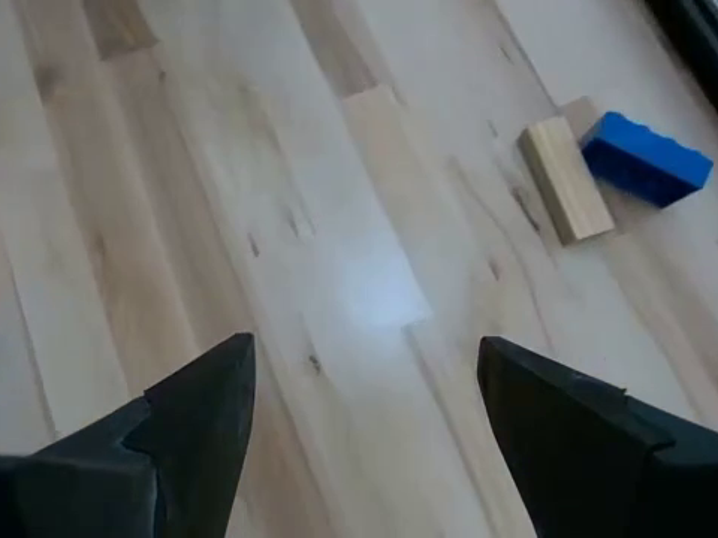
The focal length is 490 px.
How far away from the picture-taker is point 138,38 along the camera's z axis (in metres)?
0.312

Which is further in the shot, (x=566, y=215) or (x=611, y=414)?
(x=566, y=215)

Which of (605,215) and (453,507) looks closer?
(453,507)

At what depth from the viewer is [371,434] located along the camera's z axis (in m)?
0.264

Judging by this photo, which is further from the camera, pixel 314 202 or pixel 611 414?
pixel 314 202

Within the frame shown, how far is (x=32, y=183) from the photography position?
28.3 centimetres

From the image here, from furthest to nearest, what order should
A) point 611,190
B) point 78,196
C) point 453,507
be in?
point 611,190, point 78,196, point 453,507

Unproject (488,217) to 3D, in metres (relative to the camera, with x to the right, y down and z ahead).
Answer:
(0.078, -0.031, 0.300)

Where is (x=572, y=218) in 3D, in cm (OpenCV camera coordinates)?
(12.2, -2.9, 28.7)

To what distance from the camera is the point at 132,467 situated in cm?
5.2

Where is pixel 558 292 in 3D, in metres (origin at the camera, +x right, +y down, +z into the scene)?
(0.116, 0.014, 0.291)

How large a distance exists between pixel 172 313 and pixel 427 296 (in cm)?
14.7

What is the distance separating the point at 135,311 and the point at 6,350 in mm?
75

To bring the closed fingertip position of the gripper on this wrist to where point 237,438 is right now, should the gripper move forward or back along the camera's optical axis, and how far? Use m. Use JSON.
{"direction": "back", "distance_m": 0.021}

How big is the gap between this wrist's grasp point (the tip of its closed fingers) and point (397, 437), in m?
0.172

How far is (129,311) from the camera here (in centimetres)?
26.9

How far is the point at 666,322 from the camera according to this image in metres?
0.292

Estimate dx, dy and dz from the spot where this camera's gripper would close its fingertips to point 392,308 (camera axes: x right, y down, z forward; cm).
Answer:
(1.6, 0.4, 17.2)

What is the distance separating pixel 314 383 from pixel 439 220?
0.121m

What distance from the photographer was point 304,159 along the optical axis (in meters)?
0.300

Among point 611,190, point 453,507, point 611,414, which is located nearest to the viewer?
point 611,414

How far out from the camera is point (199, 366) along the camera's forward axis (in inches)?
3.32

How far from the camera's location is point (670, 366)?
0.285 metres

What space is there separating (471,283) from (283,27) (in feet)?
0.685

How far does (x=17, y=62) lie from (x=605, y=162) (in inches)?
14.86

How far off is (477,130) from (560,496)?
26.8 cm

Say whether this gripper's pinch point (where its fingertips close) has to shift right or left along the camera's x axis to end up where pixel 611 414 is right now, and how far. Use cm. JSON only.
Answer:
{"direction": "right", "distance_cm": 3.3}
